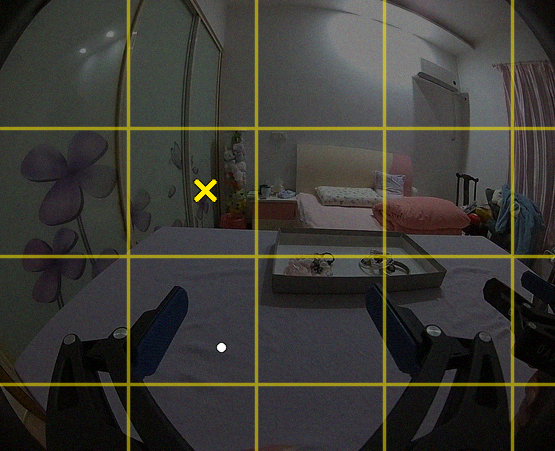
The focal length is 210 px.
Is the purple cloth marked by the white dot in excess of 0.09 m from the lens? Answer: yes
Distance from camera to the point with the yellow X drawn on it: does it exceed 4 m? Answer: no
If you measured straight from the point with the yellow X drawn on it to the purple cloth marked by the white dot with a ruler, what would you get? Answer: 1.84 m
